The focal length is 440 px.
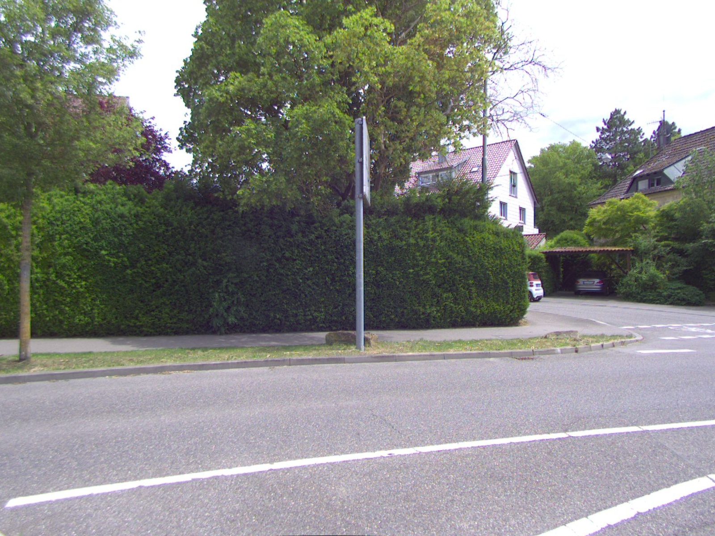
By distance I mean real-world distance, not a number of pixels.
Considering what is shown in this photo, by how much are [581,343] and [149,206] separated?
1086 cm

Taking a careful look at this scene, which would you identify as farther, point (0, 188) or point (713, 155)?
point (713, 155)

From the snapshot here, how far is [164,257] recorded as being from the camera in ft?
36.3

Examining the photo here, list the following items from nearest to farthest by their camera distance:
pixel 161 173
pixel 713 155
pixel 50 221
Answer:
pixel 50 221, pixel 161 173, pixel 713 155

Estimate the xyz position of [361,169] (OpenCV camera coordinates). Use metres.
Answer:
(0.06, -1.85, 8.63)

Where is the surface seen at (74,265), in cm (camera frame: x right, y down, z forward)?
(-701, -6, 1053)

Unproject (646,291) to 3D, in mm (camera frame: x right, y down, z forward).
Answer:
(14554, 1117, 23140)

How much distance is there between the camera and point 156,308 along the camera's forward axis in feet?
36.2

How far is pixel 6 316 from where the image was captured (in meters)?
10.1

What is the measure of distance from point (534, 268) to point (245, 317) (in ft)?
65.6

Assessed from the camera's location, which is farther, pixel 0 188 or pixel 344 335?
pixel 344 335

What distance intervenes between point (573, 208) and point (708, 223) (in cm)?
4001

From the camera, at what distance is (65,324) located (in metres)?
10.5

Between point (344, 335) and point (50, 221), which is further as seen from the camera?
point (50, 221)

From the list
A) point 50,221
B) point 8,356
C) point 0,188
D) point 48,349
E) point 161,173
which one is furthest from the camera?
point 161,173

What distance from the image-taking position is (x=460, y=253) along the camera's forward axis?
44.2ft

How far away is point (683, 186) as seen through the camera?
85.3 feet

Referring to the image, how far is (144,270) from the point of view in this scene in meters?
11.0

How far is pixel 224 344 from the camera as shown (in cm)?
926

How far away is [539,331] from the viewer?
449 inches

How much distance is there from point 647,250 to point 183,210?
2412cm

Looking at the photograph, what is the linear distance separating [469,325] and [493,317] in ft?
3.92

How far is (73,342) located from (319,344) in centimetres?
552
